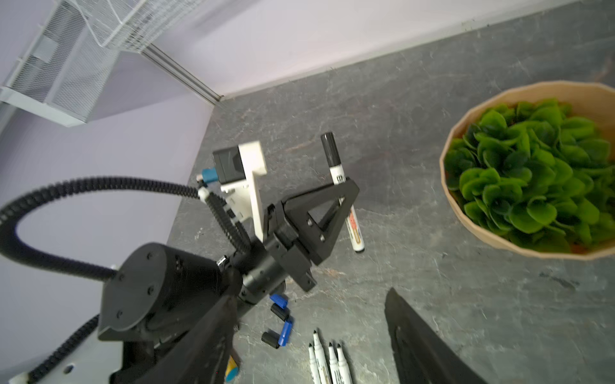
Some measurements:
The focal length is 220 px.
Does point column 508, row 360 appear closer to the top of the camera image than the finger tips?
No.

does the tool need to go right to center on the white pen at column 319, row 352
Yes.

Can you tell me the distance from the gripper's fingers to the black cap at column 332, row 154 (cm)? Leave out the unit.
15.5

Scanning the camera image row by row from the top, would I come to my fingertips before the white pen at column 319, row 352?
Yes.

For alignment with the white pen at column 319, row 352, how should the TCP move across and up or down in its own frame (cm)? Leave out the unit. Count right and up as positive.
[1.4, -27.0]

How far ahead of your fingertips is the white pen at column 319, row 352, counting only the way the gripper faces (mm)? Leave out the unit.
121

